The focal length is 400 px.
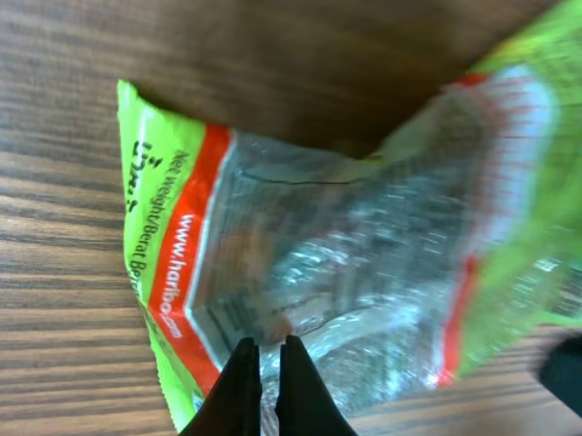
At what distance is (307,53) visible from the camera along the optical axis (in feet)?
0.319

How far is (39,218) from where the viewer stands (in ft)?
0.308

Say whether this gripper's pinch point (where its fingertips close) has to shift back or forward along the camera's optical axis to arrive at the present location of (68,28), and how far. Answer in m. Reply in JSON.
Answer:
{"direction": "back", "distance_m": 0.018}

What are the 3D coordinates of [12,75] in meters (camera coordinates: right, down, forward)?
(-0.057, -0.029, 0.078)

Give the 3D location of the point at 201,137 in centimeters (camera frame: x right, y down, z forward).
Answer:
(-2.2, -2.0, 9.5)

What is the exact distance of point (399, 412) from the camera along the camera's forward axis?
8.48 inches

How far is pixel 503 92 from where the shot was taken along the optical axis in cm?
10.9

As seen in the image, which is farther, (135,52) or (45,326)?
(45,326)

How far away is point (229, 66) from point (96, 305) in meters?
0.078

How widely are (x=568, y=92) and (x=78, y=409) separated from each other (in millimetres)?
182

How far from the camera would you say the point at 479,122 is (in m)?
0.108

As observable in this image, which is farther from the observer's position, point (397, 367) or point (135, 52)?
point (397, 367)

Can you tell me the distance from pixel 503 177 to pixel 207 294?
88 millimetres

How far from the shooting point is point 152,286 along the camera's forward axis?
0.102m

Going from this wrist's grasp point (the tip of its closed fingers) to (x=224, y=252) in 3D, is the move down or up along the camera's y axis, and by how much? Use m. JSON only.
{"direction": "up", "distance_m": 0.025}

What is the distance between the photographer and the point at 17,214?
0.300 ft

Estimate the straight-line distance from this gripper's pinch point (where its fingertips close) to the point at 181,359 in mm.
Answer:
29

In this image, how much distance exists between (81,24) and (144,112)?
0.021 metres

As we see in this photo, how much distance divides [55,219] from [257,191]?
0.169 feet

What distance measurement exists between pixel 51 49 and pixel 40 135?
0.062ft

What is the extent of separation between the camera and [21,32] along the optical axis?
75mm

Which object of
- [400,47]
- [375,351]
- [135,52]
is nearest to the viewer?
[135,52]

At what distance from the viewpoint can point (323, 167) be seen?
0.110m

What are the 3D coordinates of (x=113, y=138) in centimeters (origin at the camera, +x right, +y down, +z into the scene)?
(-4.2, -1.9, 9.1)

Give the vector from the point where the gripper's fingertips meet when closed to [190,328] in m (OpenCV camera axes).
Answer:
(-0.022, -0.004, 0.011)

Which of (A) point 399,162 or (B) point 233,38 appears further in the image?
(A) point 399,162

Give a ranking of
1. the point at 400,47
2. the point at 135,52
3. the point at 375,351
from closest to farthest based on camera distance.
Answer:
1. the point at 135,52
2. the point at 400,47
3. the point at 375,351
